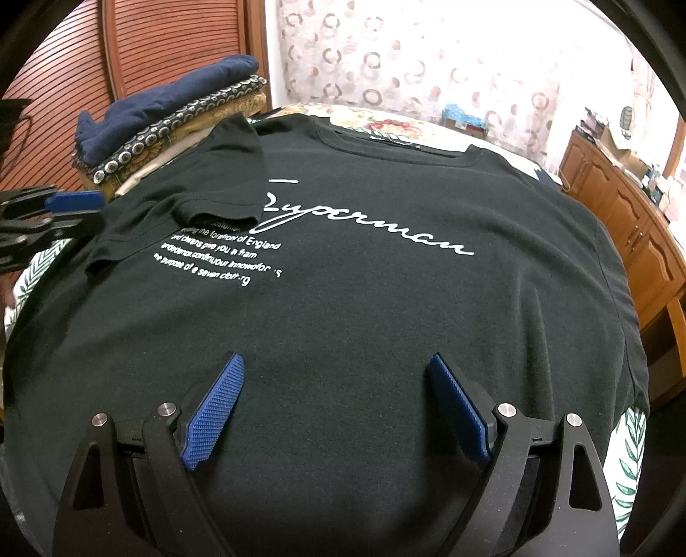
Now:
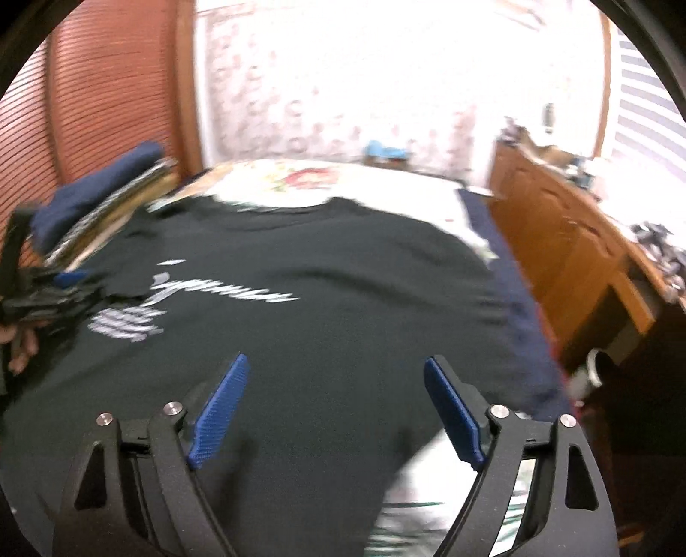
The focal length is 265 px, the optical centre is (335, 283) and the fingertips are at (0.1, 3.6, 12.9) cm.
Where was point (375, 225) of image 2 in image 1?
[531, 188]
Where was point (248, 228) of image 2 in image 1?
[384, 157]
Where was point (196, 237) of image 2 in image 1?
[314, 157]
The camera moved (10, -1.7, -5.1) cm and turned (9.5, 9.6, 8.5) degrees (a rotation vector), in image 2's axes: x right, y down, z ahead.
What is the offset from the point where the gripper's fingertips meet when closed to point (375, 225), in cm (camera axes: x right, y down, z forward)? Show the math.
Match in image 1: (531, 188)
Lens distortion: too large to triangulate
Estimated depth ≈ 30.1 cm
Right of the camera ≈ 4.7 cm
Down from the camera ≈ -6.8 cm
Offset = (right, down, depth) − fingertips = (4.7, -6.8, 30.1) − (0.1, 3.6, 12.9) = (4.6, -10.4, 17.2) cm
Between the fingers? no
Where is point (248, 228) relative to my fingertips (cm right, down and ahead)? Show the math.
Match in image 1: (384, 157)
Lens distortion: too large to triangulate
Estimated depth ≈ 30.4 cm
Right of the camera ≈ -10.5 cm
Down from the camera ≈ -6.8 cm
Offset = (right, down, depth) − fingertips = (-10.5, -6.8, 30.4) − (0.1, 3.6, 12.9) = (-10.6, -10.4, 17.5) cm
Between the fingers? no
